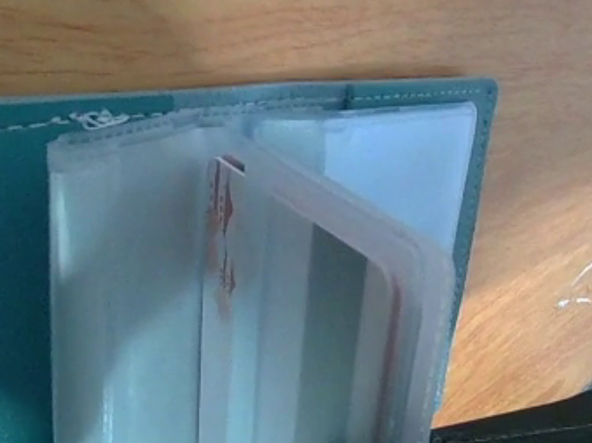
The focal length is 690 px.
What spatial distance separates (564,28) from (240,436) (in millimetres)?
162

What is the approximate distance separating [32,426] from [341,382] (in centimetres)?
5.4

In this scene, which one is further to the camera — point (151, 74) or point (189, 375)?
point (189, 375)

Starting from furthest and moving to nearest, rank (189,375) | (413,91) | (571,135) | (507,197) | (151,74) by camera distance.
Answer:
(571,135)
(507,197)
(413,91)
(189,375)
(151,74)

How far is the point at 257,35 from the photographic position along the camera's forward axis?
12.4cm

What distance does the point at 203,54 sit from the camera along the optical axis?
11.7 cm

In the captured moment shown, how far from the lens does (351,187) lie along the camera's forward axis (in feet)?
0.501

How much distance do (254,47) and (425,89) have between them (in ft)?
0.181

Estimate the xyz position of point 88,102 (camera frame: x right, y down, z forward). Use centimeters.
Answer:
(-3.0, -1.7, 10.4)

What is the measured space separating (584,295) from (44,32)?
10.97 inches

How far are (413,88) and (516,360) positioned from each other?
6.02 inches

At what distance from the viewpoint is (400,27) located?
0.497 ft

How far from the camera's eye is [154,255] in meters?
0.118

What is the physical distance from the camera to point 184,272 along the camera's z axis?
0.405ft

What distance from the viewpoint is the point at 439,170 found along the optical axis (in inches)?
7.01

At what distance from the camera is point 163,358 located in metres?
0.126

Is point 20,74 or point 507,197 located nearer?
point 20,74

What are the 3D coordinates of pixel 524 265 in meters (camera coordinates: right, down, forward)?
(0.084, 0.016, 0.245)

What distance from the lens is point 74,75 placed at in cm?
10.2

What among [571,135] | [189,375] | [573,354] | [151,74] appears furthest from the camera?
[573,354]

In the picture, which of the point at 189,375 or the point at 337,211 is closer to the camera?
the point at 337,211

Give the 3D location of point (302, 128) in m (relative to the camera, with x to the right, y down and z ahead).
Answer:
(0.002, -0.018, 0.136)
